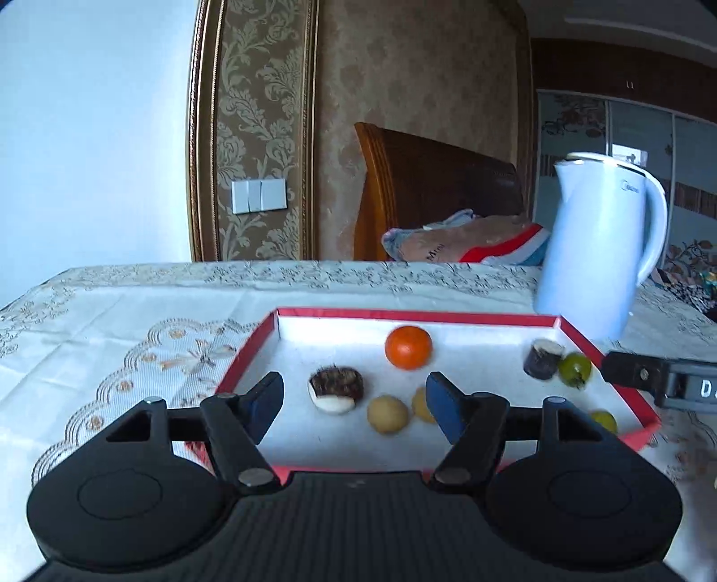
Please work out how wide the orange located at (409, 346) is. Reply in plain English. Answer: About 4 centimeters, judging by the image.
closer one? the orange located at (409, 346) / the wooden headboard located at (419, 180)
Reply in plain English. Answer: The orange is in front.
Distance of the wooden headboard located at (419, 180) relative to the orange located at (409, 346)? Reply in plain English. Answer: Estimated: 120 centimeters.
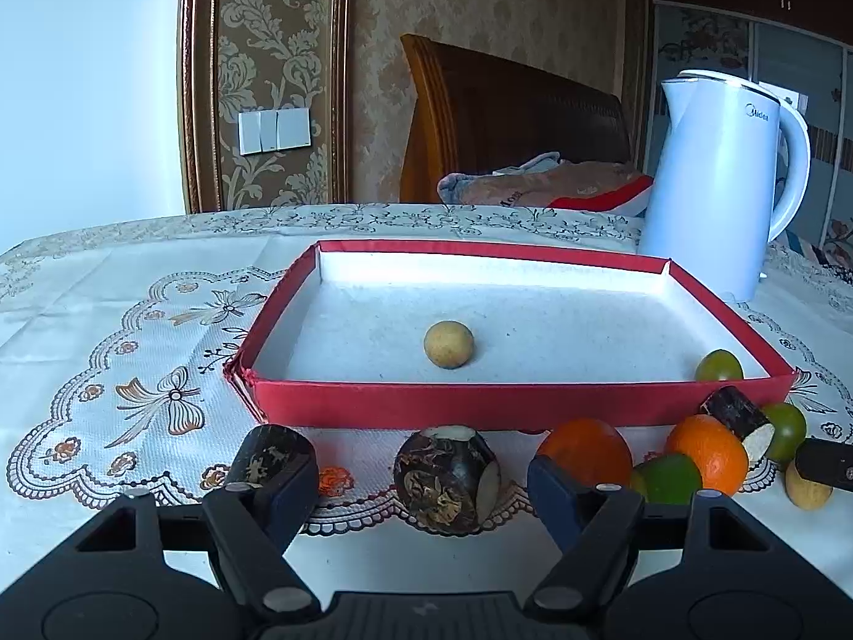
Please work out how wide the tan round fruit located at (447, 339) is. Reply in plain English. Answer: About 3 centimeters, judging by the image.
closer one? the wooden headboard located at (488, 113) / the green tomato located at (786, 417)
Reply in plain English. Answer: The green tomato is in front.
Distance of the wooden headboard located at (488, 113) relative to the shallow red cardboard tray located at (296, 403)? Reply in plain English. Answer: Estimated: 136 centimeters.
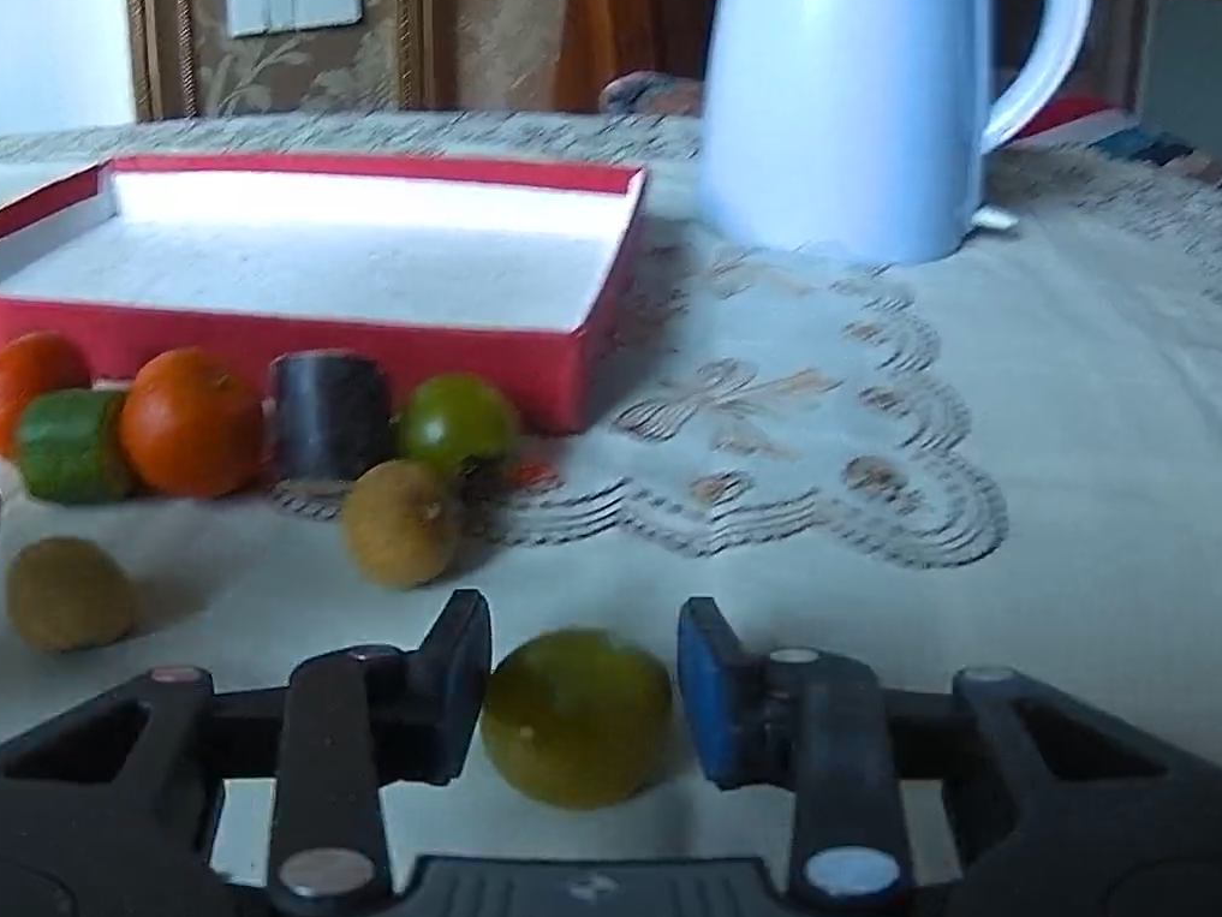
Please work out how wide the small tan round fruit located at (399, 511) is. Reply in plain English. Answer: About 3 centimeters, judging by the image.
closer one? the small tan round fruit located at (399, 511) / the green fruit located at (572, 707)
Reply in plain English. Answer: The green fruit is in front.
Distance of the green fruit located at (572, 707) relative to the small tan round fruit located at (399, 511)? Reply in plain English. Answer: Estimated: 9 centimeters.
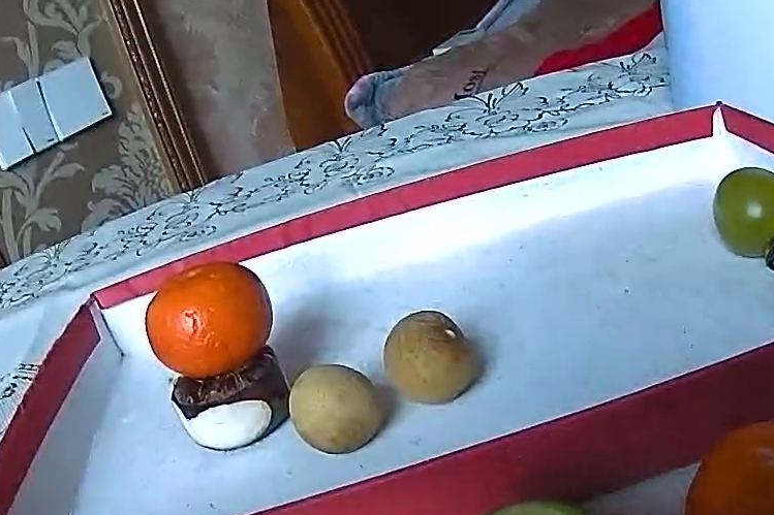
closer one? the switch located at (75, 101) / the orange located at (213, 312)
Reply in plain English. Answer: The orange is in front.
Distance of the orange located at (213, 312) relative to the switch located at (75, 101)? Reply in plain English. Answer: Estimated: 82 centimeters.
